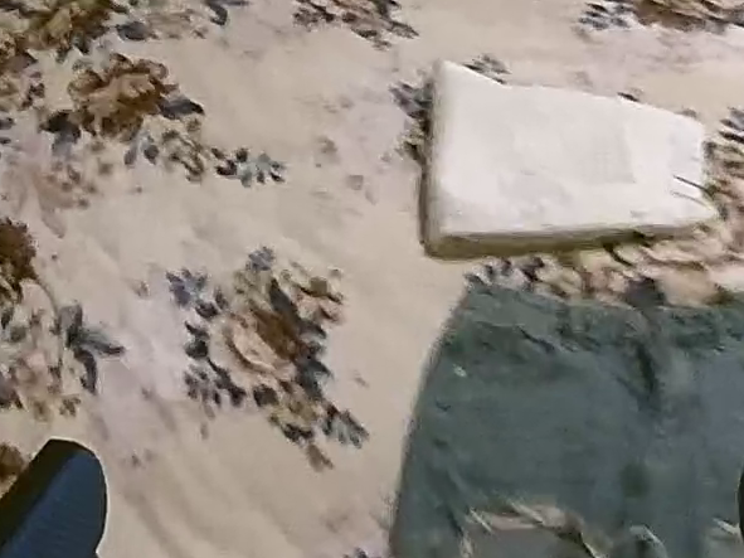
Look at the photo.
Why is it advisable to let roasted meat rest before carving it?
Resting allows the juices to redistribute, so that the meat remains moist when it is carved.
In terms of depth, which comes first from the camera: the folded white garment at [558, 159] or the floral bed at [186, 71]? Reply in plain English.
The folded white garment, by the look of it.
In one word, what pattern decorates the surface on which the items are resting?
Floral
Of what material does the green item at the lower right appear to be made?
Woven fabric or cloth
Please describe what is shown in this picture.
A folded white item and a green garment lie on a cream floral-patterned cloth, with part of a dark gripper visible at the lower left.
